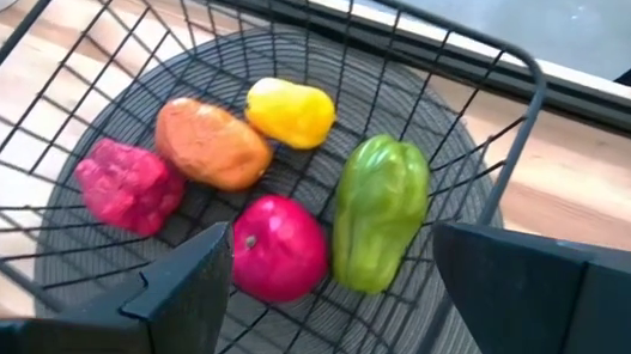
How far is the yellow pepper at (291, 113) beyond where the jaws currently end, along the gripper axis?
Around 181 mm to go.
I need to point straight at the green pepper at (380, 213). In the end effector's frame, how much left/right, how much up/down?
Go 38 mm to the right and 52 mm down.
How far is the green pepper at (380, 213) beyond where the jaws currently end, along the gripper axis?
Around 118 mm to go.
